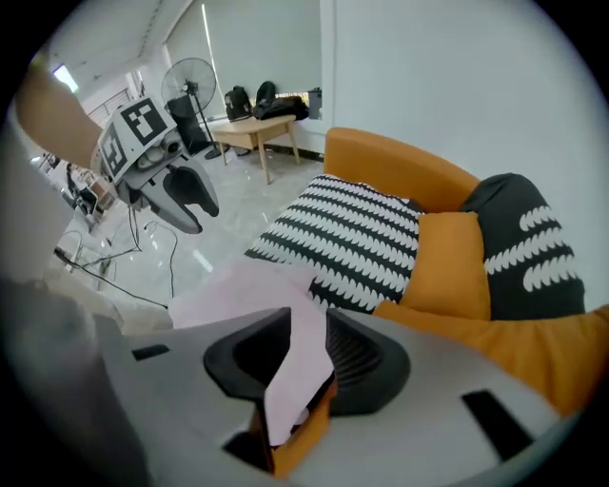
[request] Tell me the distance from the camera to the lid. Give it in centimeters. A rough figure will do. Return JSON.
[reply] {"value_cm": null}
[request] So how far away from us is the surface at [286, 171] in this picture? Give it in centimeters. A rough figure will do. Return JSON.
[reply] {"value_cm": 126}
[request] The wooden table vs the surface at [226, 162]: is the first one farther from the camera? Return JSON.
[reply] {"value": false}
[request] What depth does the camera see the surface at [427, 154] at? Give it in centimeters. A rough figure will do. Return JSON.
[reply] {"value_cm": 33}
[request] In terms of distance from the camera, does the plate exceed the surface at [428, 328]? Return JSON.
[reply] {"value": null}
